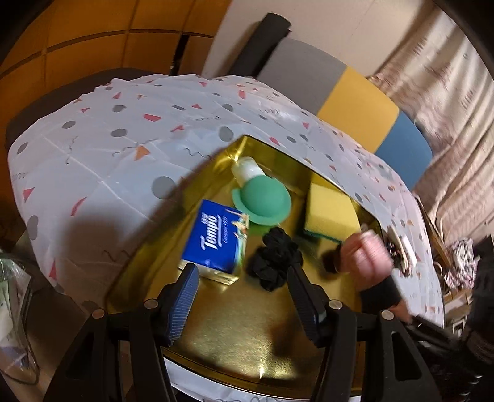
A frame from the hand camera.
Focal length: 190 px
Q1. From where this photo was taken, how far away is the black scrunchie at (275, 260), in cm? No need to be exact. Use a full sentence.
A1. The black scrunchie at (275, 260) sits 18 cm from the camera.

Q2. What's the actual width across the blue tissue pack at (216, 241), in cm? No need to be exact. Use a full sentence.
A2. The real-world width of the blue tissue pack at (216, 241) is close to 5 cm.

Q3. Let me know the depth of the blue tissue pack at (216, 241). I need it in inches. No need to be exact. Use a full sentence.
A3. The estimated depth of the blue tissue pack at (216, 241) from the camera is 7 in.

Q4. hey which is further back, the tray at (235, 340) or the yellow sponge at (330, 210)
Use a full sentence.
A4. Depth comparison of the tray at (235, 340) and the yellow sponge at (330, 210): the farther is the yellow sponge.

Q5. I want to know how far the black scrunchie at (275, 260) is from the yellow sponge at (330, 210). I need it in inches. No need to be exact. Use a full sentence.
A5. The estimated distance from the yellow sponge at (330, 210) to the black scrunchie at (275, 260) is 4 in.

